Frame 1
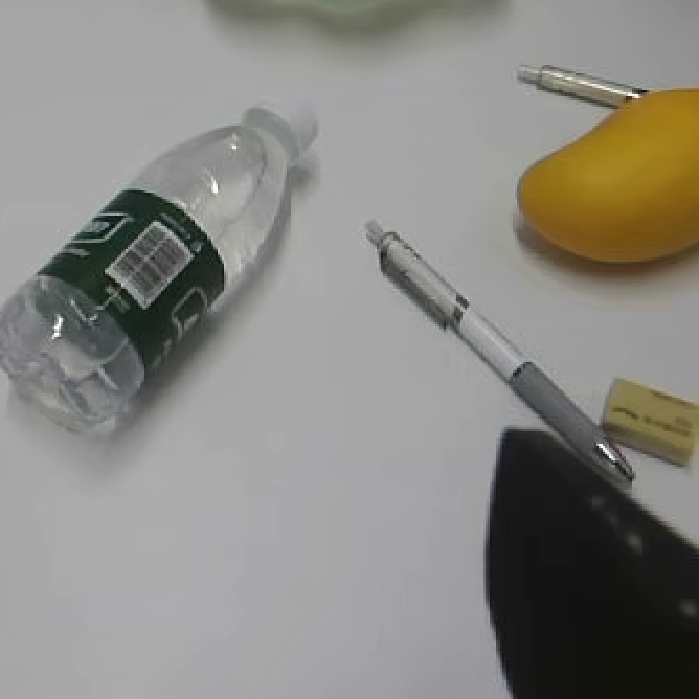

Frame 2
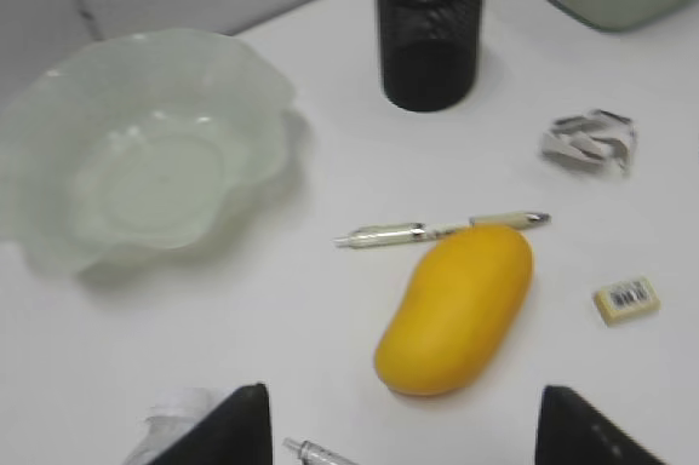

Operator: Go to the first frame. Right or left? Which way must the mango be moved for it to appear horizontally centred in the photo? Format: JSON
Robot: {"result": "left"}
